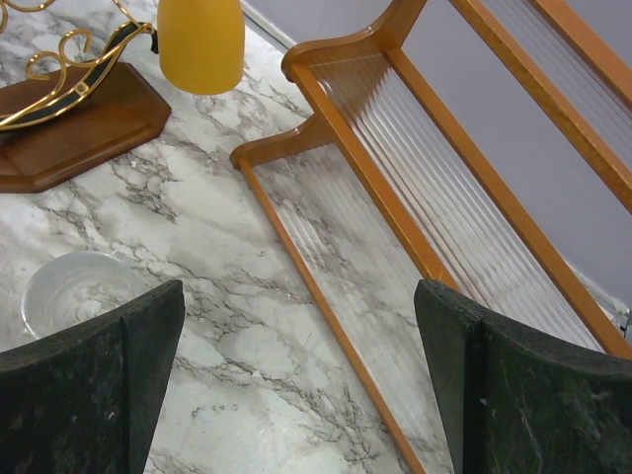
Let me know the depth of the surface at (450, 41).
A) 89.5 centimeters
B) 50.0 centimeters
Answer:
B)
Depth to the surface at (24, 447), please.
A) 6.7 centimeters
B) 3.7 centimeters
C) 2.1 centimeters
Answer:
A)
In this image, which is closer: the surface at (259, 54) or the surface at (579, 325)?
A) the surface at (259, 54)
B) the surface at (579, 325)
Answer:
B)
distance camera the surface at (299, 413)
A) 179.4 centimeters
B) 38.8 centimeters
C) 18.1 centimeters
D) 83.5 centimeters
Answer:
B)
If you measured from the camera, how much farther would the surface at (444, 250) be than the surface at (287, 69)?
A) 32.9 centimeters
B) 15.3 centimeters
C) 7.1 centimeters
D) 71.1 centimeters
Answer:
B)
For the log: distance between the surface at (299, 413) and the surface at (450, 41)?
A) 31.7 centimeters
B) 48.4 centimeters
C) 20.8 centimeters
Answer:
B)
